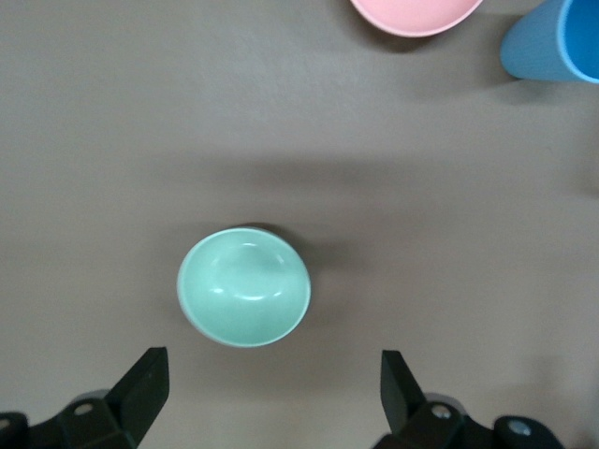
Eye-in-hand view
the pink bowl at (416, 14) ↔ the blue cup at (552, 42) distance = 11.7 centimetres
less depth (the pink bowl at (416, 14) vs the pale green bowl at (245, 286)) = the pink bowl
est. distance the pale green bowl at (245, 286) to the spot at (581, 356) = 43.8 centimetres
distant one of the spot at (256, 342), the blue cup at (552, 42) = the spot at (256, 342)
the spot at (581, 356) z-depth = 46.1 centimetres
the spot at (354, 68) observed depth = 36.1 centimetres
the spot at (98, 388) depth (from camera) = 47.1 centimetres
direct distance the spot at (53, 332)–the spot at (25, 226) = 13.8 centimetres
